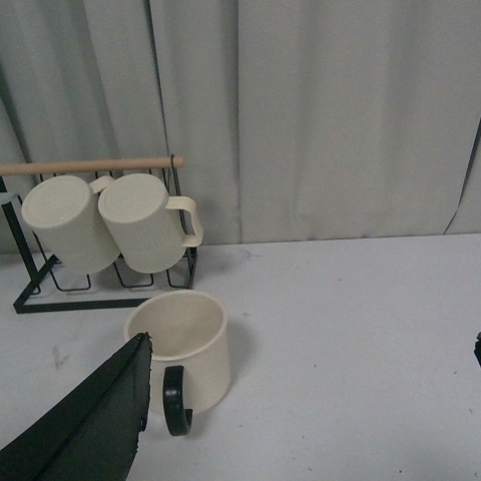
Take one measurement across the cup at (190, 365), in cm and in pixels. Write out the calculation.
True size ≈ 11.9 cm
Edge pixels: (164, 294), (206, 409)
Size in the image = √((206 − 164)² + (409 − 294)²) = 122 px
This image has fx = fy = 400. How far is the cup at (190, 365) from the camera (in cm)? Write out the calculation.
Distance from the camera = focal length × true size / size in the image = 400 × 11.9 / 122 = 39.0 cm
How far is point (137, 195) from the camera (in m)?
0.435
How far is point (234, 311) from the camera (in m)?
0.512
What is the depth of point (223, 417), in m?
0.377
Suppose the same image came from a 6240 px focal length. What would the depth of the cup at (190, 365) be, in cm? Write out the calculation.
Distance from the camera = focal length × true size / size in the image = 6240 × 11.9 / 122 = 608.7 cm
